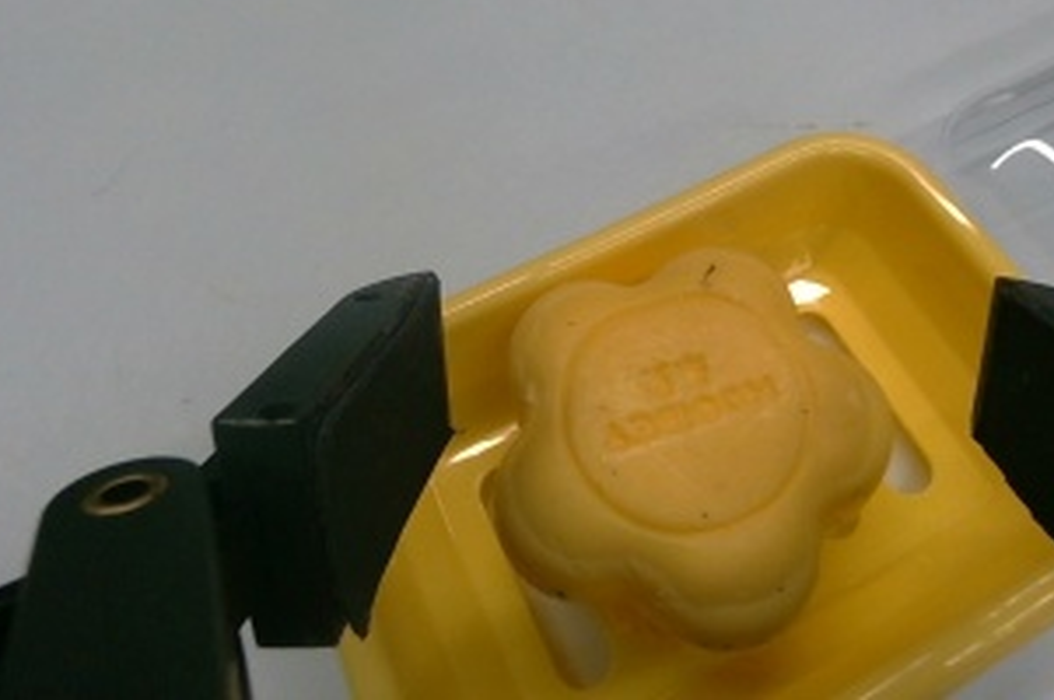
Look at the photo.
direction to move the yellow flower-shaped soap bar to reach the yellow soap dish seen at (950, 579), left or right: right
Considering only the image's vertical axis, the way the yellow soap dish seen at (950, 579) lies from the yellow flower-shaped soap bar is down.
